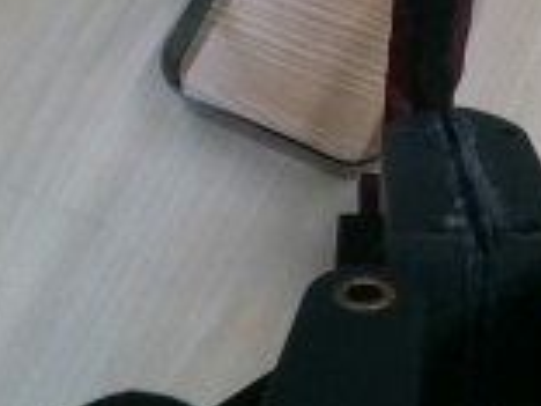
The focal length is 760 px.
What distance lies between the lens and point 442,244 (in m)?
0.081

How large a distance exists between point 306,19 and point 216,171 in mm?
75

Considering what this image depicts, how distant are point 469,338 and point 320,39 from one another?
0.818 ft

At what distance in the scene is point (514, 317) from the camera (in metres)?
0.081

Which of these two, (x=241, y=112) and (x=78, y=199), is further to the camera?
(x=78, y=199)

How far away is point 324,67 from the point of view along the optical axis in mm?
316

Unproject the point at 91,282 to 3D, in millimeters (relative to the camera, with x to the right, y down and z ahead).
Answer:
(-70, 31, 319)

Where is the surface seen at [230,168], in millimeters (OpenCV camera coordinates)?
(-16, -15, 321)

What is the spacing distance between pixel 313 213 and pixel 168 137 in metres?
0.069

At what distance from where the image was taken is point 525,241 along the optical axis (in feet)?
0.257

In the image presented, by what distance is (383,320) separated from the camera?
70 mm

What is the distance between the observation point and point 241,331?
12.23 inches

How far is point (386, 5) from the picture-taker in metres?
0.318

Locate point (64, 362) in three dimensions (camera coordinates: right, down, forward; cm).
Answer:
(-7.8, 6.1, 31.5)

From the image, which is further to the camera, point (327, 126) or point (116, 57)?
point (116, 57)

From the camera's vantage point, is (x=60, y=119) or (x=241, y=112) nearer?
(x=241, y=112)

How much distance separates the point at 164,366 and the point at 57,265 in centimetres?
5.9

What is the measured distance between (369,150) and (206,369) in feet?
0.352

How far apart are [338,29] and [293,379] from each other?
271 millimetres

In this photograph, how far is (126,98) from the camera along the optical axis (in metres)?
0.330

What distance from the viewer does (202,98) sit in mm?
298
